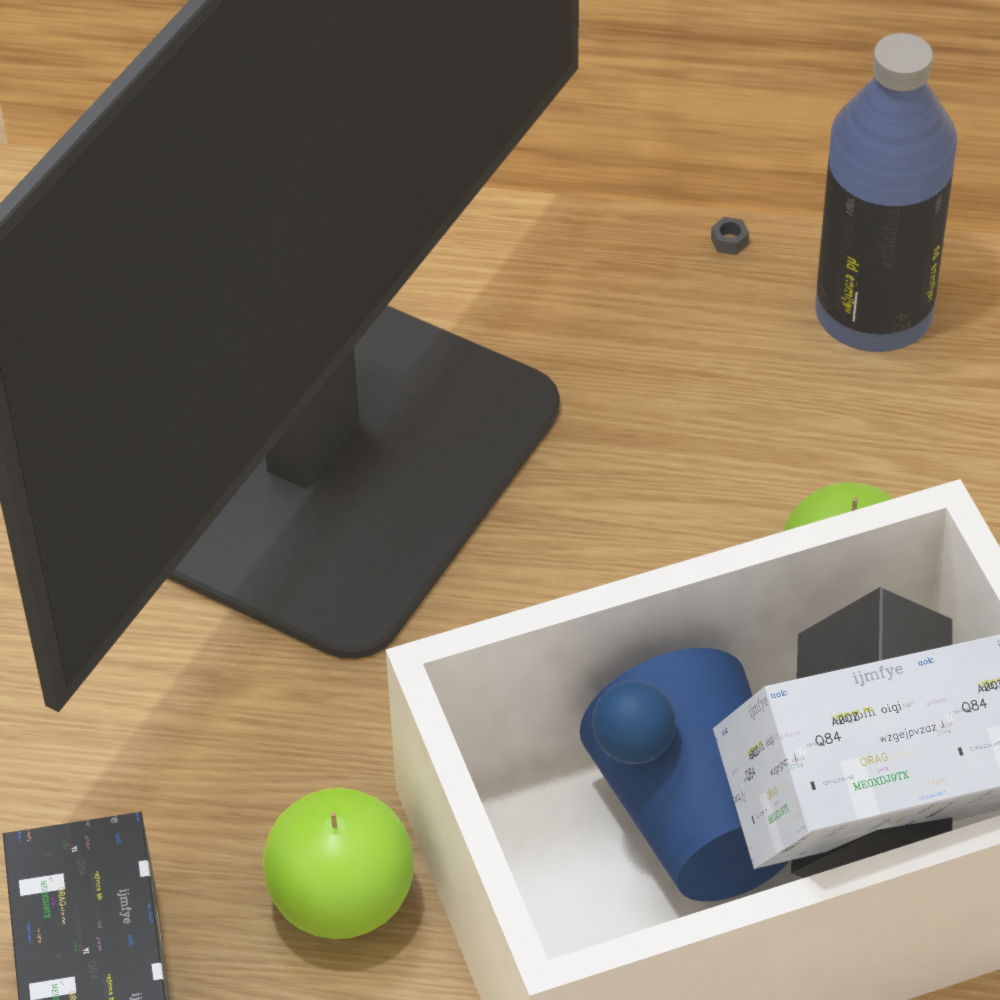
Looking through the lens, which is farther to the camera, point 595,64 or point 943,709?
point 595,64

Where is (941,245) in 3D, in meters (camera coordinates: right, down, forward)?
(0.243, -0.140, 1.754)

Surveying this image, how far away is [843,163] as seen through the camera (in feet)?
5.570

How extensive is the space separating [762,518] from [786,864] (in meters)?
0.240

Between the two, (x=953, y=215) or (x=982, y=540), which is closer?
(x=982, y=540)

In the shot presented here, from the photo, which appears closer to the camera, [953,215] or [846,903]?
[846,903]

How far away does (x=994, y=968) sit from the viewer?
5.059ft

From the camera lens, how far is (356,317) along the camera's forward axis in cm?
166.7

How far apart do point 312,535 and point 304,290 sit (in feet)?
0.542

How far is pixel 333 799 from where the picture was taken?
153.5 cm

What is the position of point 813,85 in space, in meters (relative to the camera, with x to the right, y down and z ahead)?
(0.189, -0.249, 1.921)

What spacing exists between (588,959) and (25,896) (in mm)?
275

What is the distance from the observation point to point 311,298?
5.271 ft

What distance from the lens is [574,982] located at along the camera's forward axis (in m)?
1.408

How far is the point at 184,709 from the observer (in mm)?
1647

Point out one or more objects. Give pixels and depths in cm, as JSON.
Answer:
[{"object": "monitor", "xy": [250, 317], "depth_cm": 155.2}, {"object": "bottle", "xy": [886, 204], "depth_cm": 170.1}]

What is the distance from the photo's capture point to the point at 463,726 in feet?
5.144

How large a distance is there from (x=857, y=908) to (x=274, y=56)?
0.471 metres
